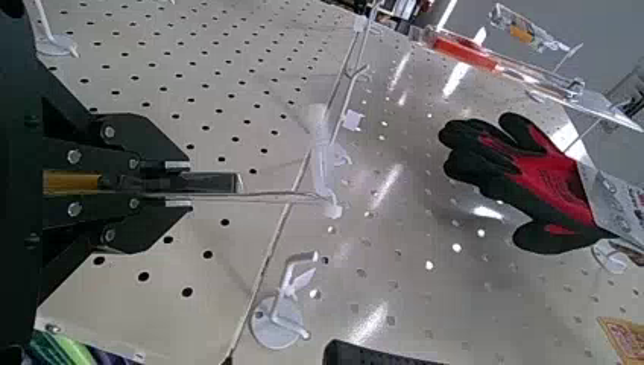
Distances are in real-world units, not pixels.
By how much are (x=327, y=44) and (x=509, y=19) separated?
0.29 meters

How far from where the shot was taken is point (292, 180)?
0.29 m

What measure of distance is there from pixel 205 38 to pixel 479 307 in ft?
1.35

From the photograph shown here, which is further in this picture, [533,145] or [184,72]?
[184,72]

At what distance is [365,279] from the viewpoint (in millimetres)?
252

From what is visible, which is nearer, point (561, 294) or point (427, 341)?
point (427, 341)

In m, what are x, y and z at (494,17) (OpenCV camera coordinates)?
(0.271, -0.266, 0.517)

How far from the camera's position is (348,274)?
250 mm

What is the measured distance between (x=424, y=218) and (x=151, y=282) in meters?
0.23

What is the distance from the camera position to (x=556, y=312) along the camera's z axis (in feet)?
0.93

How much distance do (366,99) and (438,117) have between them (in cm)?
10.3

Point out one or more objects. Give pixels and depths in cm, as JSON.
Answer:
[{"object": "red-and-black glove", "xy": [524, 175], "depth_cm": 27.7}]

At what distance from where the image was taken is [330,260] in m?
0.25

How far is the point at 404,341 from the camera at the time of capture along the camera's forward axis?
0.749ft

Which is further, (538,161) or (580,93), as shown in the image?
(580,93)

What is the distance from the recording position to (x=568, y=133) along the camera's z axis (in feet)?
1.75

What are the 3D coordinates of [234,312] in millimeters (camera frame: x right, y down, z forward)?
(-57, 82, 209)

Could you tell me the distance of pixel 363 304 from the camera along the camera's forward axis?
23.7cm
